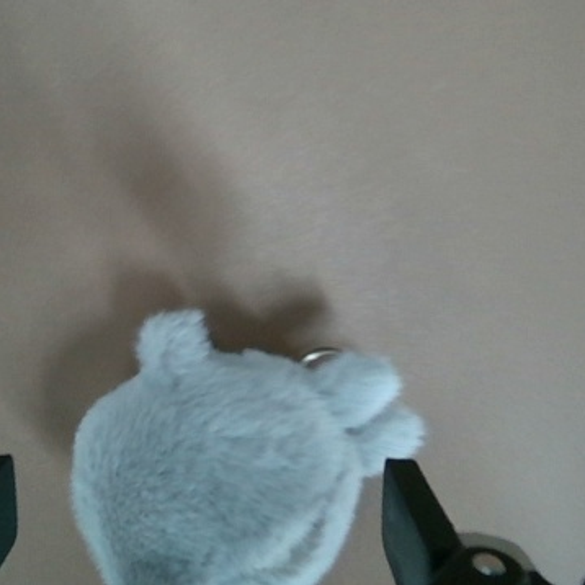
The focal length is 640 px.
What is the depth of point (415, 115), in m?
0.21
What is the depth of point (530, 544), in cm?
28.3
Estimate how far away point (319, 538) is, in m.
0.17
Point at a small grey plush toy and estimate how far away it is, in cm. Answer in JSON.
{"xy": [221, 464], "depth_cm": 16.6}
